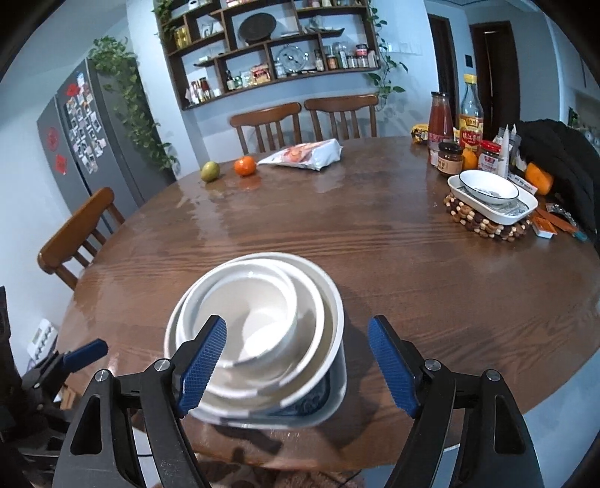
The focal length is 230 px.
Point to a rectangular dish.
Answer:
[509, 216]

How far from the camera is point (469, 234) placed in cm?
27.1

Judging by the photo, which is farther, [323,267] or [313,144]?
[313,144]

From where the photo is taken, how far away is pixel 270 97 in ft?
4.032

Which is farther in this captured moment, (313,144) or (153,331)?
(313,144)

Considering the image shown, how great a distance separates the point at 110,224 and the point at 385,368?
181.2 cm

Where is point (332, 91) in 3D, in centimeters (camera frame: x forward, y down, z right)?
(118.3, -104.7, 21.4)

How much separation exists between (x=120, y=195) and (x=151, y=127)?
0.501 meters

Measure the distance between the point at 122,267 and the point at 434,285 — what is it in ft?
1.800

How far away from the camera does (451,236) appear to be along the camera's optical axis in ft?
0.905

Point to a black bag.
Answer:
(555,157)

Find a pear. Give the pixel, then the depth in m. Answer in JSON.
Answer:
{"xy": [210, 170], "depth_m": 0.609}

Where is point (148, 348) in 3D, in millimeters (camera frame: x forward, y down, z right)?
(228, 114, -187)

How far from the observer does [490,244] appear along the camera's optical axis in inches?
9.69

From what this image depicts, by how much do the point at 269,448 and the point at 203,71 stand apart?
1.802 meters

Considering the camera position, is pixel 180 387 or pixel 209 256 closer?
pixel 180 387

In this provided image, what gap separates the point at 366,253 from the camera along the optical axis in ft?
0.931

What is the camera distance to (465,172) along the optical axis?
30.3cm

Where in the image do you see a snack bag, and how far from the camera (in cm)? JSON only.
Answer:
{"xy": [303, 153], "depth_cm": 49.8}

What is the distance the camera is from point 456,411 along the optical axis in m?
0.124

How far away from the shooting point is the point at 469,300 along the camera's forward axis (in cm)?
19.7
